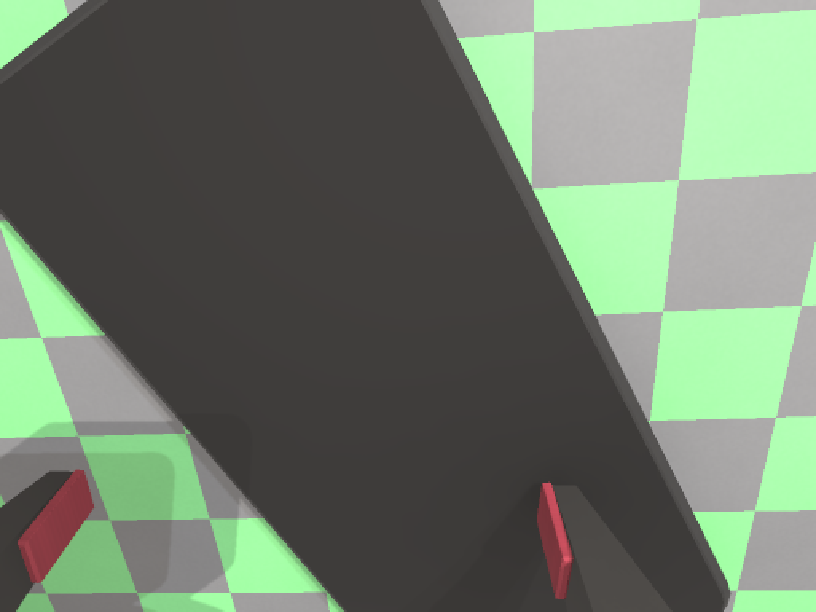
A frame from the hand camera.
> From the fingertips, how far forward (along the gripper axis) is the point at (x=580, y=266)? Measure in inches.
0.4 in forward.
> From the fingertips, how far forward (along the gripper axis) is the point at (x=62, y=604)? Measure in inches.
0.5 in forward.
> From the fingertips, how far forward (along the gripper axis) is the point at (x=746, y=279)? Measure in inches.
0.3 in forward.
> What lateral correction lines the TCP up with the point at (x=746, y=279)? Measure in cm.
Estimate: 7.1 cm right.
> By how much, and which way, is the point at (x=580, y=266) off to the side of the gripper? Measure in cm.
Maybe 4.4 cm right.
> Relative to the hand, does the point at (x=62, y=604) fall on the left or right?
Left, that's it.
